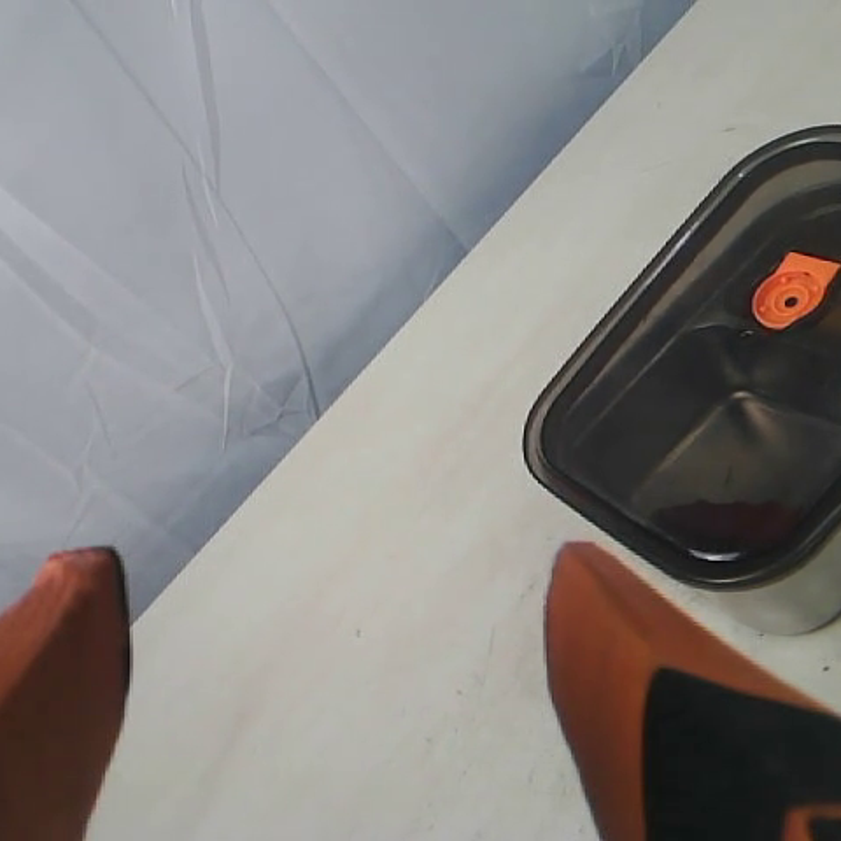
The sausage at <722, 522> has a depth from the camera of 37.6 centimeters.
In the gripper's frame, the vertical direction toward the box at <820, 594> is down.
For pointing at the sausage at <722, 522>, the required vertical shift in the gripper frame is down.
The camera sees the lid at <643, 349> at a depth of 44.2 centimeters.
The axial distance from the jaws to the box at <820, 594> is 17.8 centimeters.
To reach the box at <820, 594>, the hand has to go right.
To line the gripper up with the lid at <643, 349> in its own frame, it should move 15.9 centimeters right and 6.8 centimeters down.
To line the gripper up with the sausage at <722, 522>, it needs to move 16.9 centimeters right.
